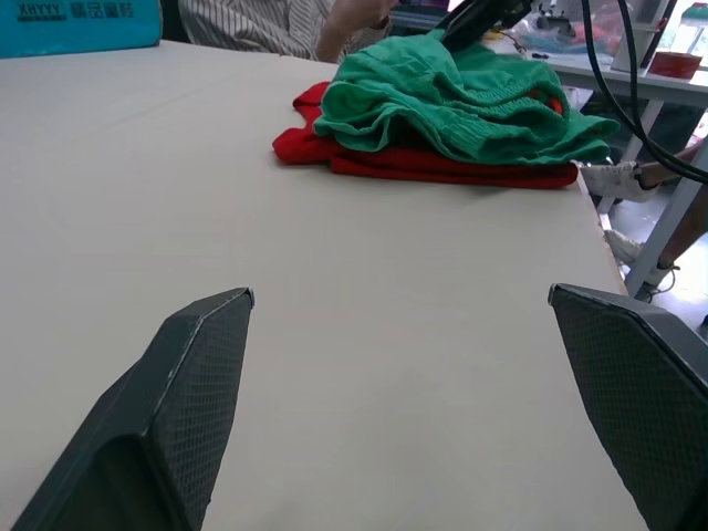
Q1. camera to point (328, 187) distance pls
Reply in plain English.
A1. It's roughly 30.3 centimeters from the lens.

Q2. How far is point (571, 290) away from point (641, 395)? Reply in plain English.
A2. roughly 2.9 centimeters

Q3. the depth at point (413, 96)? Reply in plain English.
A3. 34.3 centimeters from the camera.

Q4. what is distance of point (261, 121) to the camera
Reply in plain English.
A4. The depth is 40.7 centimeters.

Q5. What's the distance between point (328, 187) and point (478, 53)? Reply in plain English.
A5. roughly 23.9 centimeters

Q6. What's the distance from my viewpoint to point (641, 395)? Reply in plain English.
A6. Maybe 6.9 centimeters.

